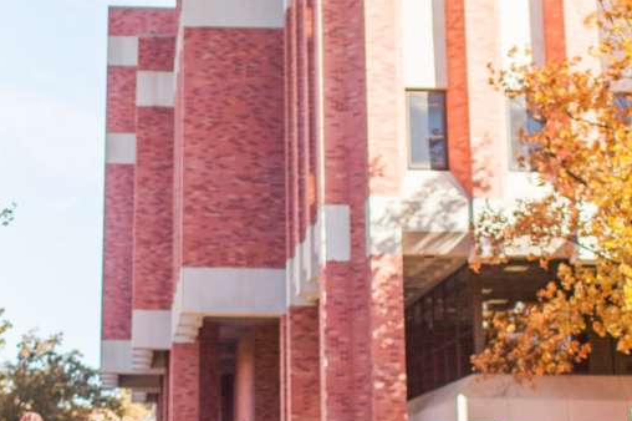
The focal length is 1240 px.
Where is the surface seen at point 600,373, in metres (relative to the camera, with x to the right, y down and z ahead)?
(6.13, 3.50, 26.76)

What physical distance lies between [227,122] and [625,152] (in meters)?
17.7

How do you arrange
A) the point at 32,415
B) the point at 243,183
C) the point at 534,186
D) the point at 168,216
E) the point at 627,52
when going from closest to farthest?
the point at 32,415 → the point at 627,52 → the point at 534,186 → the point at 243,183 → the point at 168,216

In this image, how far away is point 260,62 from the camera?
111 feet

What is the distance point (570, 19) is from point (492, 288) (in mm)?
6452

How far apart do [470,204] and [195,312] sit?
35.8 ft

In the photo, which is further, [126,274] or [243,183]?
[126,274]

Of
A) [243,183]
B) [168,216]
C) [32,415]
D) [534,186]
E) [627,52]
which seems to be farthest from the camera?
[168,216]

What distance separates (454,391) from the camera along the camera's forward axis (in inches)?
1036

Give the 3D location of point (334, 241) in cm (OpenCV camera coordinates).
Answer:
(36, 60, 2454)

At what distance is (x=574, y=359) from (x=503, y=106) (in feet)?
17.2

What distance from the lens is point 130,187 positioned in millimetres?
50494

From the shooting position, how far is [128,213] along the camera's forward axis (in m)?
50.2

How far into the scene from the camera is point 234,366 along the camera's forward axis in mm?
46842

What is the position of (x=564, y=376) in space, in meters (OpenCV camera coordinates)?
(5.27, 3.53, 26.35)

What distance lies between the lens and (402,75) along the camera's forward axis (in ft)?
81.6

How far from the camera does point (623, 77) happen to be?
1930 centimetres

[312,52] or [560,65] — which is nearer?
[560,65]

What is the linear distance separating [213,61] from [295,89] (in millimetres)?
4777

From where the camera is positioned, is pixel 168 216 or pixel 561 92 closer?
pixel 561 92

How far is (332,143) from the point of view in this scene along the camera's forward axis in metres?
24.9

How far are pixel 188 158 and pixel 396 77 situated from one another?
10090mm

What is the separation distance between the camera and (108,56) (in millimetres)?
50100
